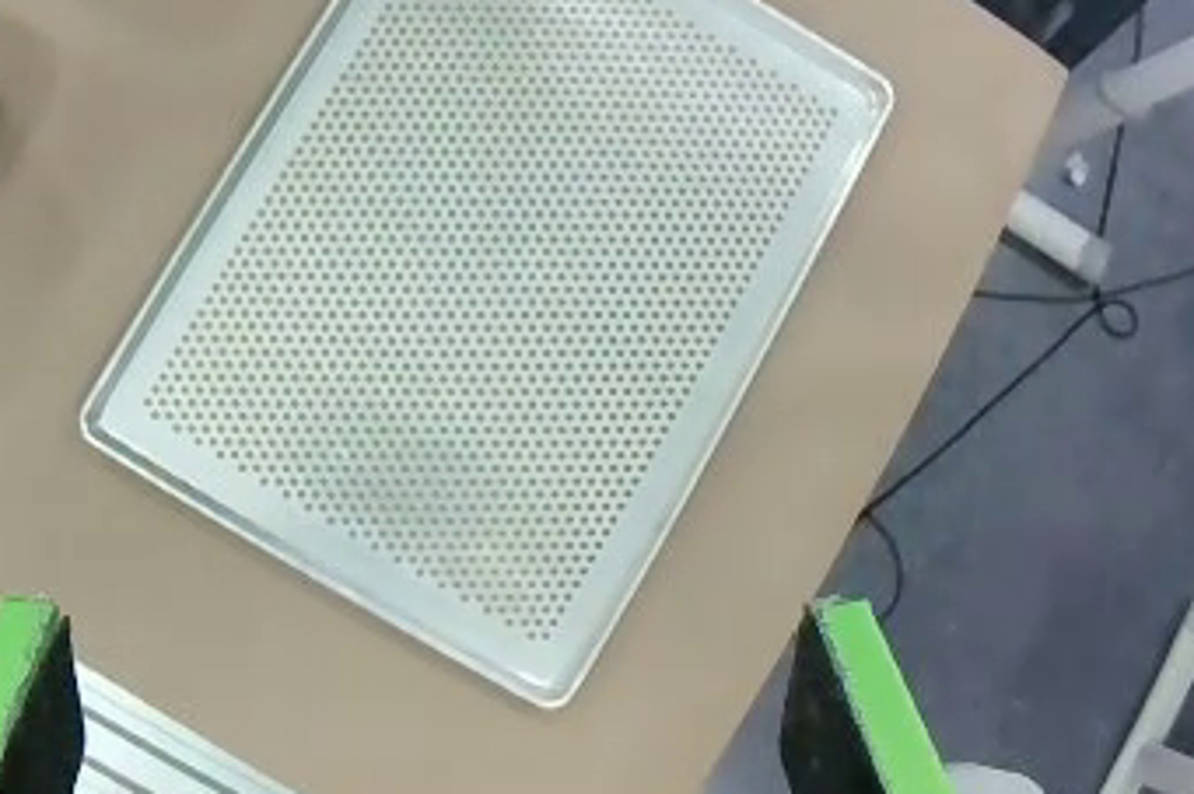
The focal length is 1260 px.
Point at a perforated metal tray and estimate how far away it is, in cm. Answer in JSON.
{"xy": [442, 355], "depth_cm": 68.5}
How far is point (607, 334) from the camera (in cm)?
68.9
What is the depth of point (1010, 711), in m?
1.535
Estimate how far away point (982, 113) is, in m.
0.711
